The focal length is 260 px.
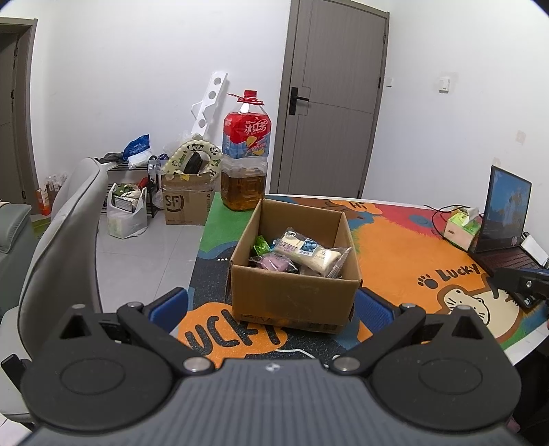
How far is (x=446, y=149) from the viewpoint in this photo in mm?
1192

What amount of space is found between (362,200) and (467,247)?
378 millimetres

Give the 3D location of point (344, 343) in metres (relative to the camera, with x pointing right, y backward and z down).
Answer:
(0.099, -0.316, 0.157)

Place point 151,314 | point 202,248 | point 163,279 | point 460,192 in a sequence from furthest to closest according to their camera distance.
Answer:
point 163,279 > point 460,192 > point 202,248 > point 151,314

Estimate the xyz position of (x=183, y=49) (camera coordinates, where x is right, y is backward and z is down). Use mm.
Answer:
(-695, -1559, -1410)

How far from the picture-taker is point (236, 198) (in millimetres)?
624

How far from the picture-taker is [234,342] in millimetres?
305

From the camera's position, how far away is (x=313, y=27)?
1.560 m

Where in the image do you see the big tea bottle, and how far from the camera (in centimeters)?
(244,151), 57.0 centimeters

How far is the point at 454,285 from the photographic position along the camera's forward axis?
43.7 centimetres

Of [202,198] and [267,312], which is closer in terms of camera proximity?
[267,312]

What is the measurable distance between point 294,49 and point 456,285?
1.977 m

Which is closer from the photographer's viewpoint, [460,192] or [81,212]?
[81,212]

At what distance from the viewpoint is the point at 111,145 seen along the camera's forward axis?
1853mm

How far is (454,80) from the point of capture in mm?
1009

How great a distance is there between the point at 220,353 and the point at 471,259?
66.2cm

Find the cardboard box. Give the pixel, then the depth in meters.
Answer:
(295, 298), 0.293 meters

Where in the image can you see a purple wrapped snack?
(275, 264)

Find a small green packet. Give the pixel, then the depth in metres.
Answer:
(261, 245), 0.431 metres

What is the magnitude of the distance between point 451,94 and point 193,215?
1982mm

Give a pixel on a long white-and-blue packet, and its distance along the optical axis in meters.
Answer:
[309, 252], 0.368 meters

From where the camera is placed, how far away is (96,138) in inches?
70.58
